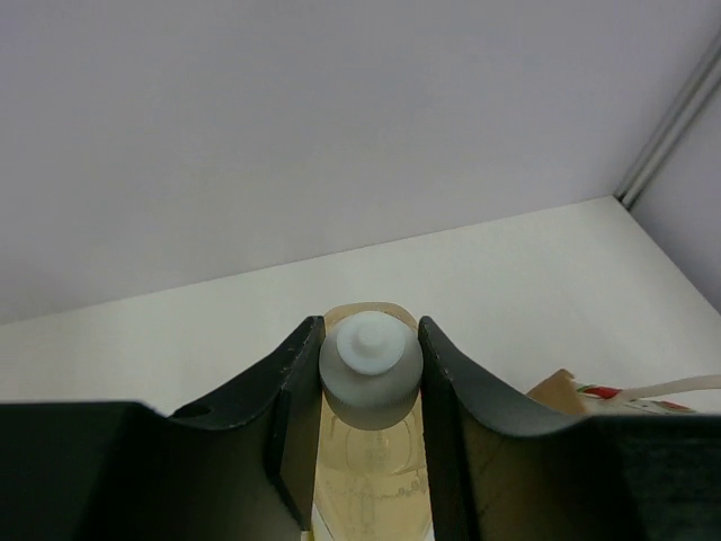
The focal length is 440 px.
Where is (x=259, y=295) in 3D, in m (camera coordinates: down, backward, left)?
(0.034, -0.604, 0.146)

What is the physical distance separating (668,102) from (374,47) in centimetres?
46.0

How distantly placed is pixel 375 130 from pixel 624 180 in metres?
0.481

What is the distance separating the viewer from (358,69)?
0.432 metres

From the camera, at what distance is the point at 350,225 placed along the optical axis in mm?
611

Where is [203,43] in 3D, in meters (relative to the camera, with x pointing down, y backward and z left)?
(-0.193, -0.370, 0.138)

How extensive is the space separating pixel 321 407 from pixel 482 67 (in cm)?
45.3

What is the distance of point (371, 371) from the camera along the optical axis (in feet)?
0.374

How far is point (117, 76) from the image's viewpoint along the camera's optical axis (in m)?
0.369

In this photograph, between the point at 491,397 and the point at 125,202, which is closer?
the point at 491,397

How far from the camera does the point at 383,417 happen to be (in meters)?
0.119

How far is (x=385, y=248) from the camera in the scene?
0.662 m

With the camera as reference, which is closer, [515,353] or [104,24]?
[104,24]

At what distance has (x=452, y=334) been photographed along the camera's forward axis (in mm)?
578

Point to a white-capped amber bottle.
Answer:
(371,468)

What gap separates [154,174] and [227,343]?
22.3 cm

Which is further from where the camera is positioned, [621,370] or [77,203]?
[621,370]

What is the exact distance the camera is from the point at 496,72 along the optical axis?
19.04 inches
